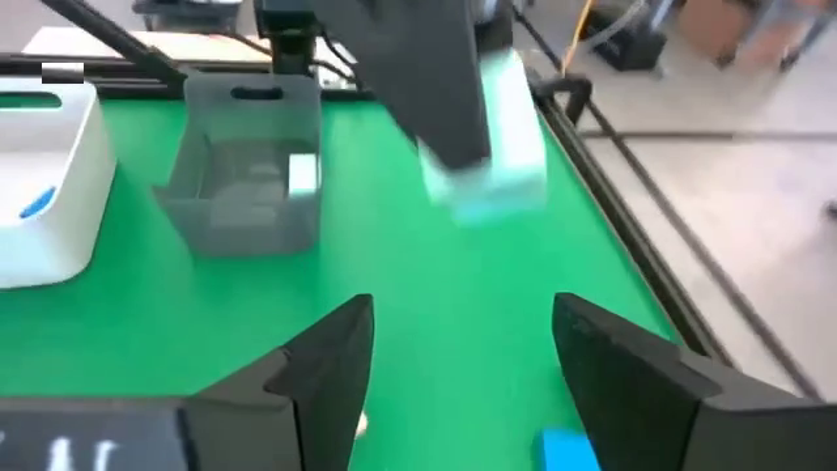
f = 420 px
[request] how far is the hand from the cube at 518,131 at the finger tips
(Unit: inches)
[reply] ~1.8 inches
